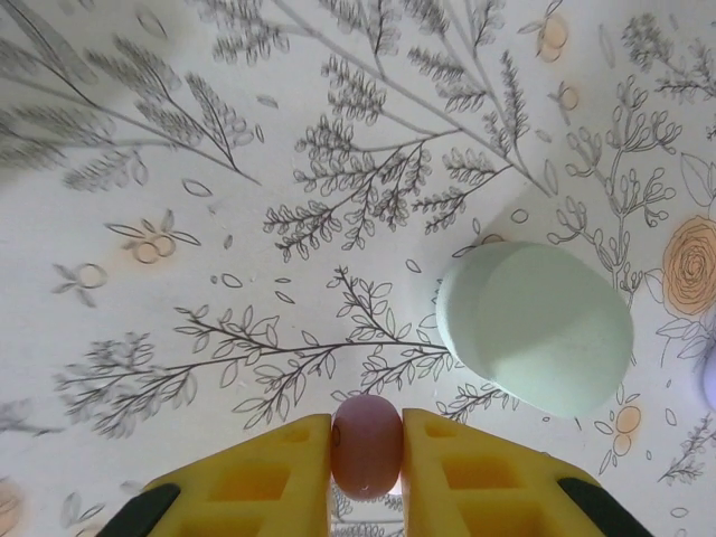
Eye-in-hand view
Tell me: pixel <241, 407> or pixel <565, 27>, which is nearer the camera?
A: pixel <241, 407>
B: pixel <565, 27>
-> A
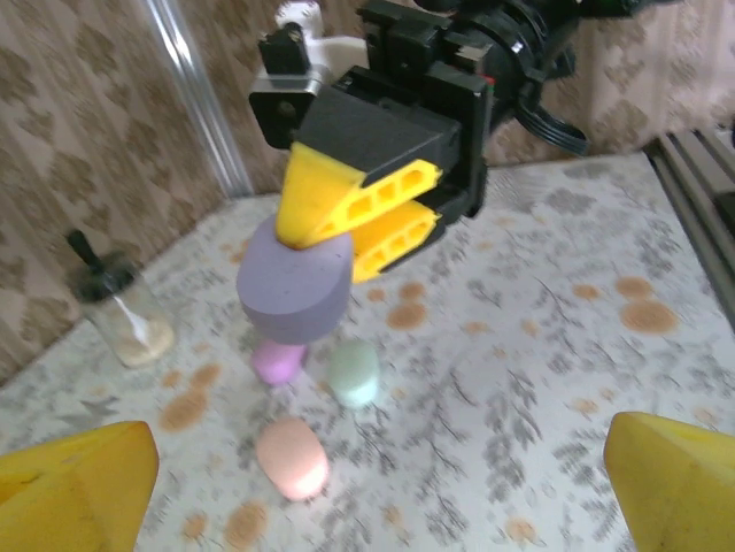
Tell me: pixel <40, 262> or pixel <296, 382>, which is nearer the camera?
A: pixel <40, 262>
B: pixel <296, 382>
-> B
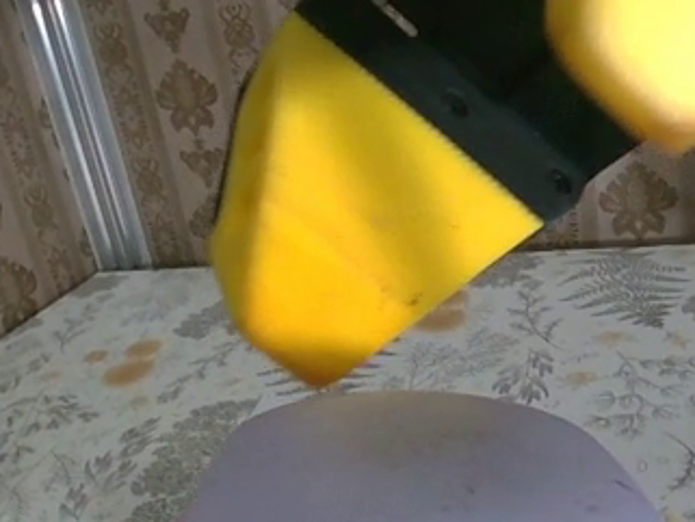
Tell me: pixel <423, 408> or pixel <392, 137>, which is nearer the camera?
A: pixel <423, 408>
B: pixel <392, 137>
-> A
